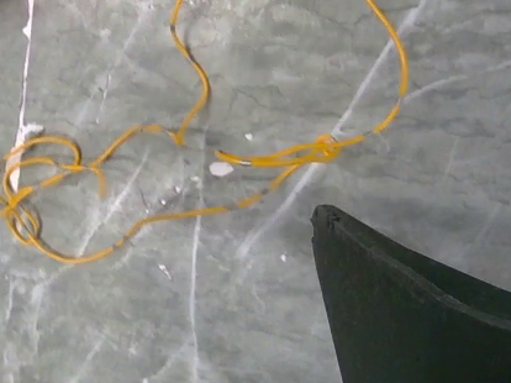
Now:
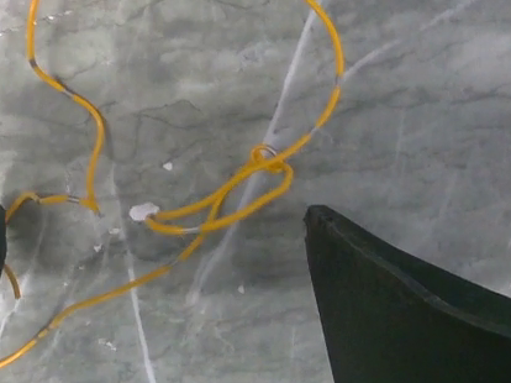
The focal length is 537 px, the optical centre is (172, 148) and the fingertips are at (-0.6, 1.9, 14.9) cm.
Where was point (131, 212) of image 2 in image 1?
[211, 166]
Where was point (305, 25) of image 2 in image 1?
[385, 46]
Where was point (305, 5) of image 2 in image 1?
[386, 31]
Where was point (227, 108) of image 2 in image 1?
[307, 100]
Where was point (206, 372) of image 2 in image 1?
[237, 323]
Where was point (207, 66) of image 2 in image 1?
[299, 62]
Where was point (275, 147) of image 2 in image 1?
[337, 140]
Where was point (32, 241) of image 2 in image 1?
[132, 169]
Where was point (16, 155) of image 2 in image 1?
[139, 99]
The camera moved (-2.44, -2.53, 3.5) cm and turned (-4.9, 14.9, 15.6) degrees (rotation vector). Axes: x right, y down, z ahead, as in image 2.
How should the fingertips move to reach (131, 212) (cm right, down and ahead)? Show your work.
Same point in image 1: (211, 166)
Lens distortion: small
Without the rotation = (211, 166) rotated by (4.9, -14.9, -15.6) degrees = (69, 128)
Shift in y = 128 - 212 = -84 px
Pixels from centre = 128 - 148 = -20 px
Depth = (focal length * move down - pixels from centre * move ahead) / shift = (537 * (-2.53) - (-20) * 3.5) / (-84) = (-1358.61 - (-70)) / (-84) = -1288.61 / (-84) = 15.3 cm
Right of the camera = (x - centre x) * depth / focal length = (131 - 172) * 15.3 / 537 = -1.2 cm
Down from the camera = (y - centre y) * depth / focal length = (212 - 148) * 15.3 / 537 = 1.8 cm
From the fingertips = (right, down, depth) - fingertips = (-1.2, 1.8, 15.3) - (-0.6, 1.9, 14.9) = (-0.6, -0.1, 0.4) cm
Between the fingers? yes
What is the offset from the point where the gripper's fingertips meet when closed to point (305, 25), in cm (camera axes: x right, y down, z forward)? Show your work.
Same point in image 1: (385, 46)
Lens distortion: small
Without the rotation = (385, 46) rotated by (4.9, -14.9, -15.6) degrees = (201, -28)
Shift in x = 201 - 305 = -104 px
Pixels from centre = 201 - 172 = 29 px
Depth = (focal length * move right - pixels from centre * move ahead) / shift = (537 * (-2.44) - 29 * 3.5) / (-104) = (-1310.28 - 101.5) / (-104) = -1411.78 / (-104) = 13.6 cm
Right of the camera = (x - centre x) * depth / focal length = (305 - 172) * 13.6 / 537 = 3.4 cm
Down from the camera = (y - centre y) * depth / focal length = (25 - 148) * 13.6 / 537 = -3.1 cm
From the fingertips = (right, down, depth) - fingertips = (3.4, -3.1, 13.6) - (-0.6, 1.9, 14.9) = (4.0, -5.0, -1.3) cm
Between the fingers? no
